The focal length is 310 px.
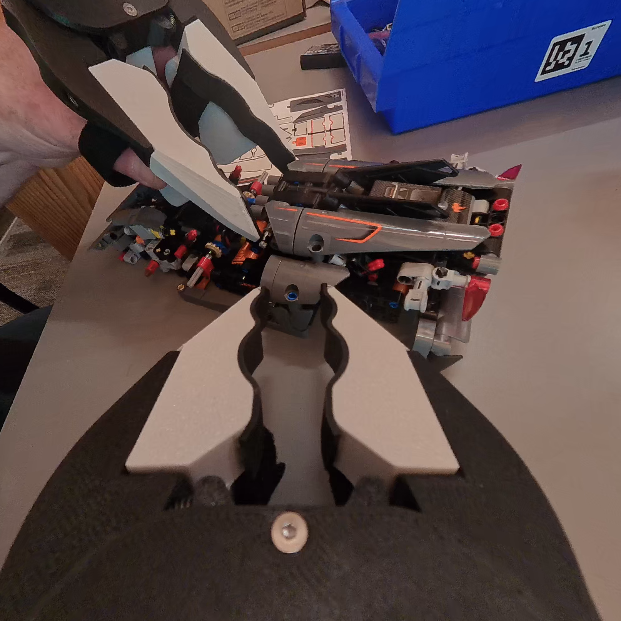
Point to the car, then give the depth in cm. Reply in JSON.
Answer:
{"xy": [364, 224], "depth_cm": 14.8}

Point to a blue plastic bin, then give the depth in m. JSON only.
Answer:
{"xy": [484, 49], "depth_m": 0.241}

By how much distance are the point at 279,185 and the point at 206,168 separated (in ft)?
0.132

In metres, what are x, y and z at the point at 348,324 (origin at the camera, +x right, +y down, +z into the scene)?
(0.012, 0.005, 0.106)

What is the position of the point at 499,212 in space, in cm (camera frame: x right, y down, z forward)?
(8.5, -4.4, 14.7)

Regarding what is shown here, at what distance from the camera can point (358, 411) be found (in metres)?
0.075

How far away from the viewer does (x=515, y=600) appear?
44mm

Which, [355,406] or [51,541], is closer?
[51,541]

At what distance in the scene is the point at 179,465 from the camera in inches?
2.39

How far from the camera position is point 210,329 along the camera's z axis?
0.329ft

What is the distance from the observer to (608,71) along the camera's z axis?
0.276 metres

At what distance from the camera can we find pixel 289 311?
0.173 meters

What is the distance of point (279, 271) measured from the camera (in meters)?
0.164

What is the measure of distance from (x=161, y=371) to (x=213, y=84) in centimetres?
16.9

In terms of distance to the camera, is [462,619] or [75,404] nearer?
[462,619]

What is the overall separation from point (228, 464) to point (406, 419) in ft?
0.138

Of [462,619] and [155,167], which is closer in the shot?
[462,619]

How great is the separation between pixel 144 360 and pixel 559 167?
1.065 ft

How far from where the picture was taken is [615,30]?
24.9 centimetres
